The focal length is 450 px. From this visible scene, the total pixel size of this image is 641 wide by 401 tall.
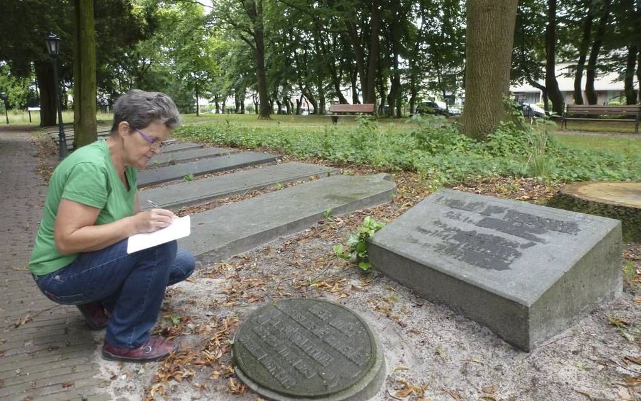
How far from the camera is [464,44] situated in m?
25.3

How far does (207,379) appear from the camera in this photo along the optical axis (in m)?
2.15

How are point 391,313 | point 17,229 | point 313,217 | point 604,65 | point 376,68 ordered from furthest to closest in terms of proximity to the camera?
point 376,68 → point 604,65 → point 17,229 → point 313,217 → point 391,313

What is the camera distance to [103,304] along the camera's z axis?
2.42m

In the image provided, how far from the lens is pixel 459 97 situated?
26.8m

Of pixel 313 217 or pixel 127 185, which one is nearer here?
pixel 127 185

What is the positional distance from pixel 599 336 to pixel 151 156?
8.03 feet

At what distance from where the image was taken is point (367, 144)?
7.41m

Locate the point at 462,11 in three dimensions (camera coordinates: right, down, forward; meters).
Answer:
(8.05, -10.68, 25.45)

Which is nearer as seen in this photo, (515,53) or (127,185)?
(127,185)

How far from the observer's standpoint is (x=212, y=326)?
261 cm

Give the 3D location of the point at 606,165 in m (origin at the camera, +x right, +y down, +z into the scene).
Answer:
(3.78, -0.46, 5.94)

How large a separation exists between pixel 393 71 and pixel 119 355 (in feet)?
81.4

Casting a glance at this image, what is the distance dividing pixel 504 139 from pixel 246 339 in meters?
5.58

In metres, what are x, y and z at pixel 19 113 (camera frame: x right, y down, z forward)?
(-29.06, -8.39, 43.41)

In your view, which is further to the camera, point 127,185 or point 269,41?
point 269,41

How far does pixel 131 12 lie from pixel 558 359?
2099cm

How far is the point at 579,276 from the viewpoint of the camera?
235 centimetres

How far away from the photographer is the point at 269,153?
8062mm

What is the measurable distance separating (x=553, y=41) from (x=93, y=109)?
20.3m

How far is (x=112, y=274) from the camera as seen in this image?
2.03 meters

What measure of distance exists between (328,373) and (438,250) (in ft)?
3.55

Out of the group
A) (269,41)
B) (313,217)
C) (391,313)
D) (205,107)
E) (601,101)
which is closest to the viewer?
(391,313)
